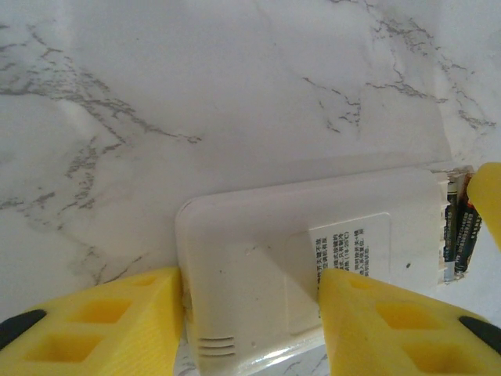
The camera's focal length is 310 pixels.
Operator: What would it take, sideways and vertically, for the arm to point at the white label at pixel (354, 246)? Round it. Tell me briefly.
Robot: Jog 3 centimeters right and 1 centimeter up.
Operator: What's the range from the camera to the white label at pixel (354, 246)? Round it. Tell me briefly.
Robot: 10 centimeters from the camera.
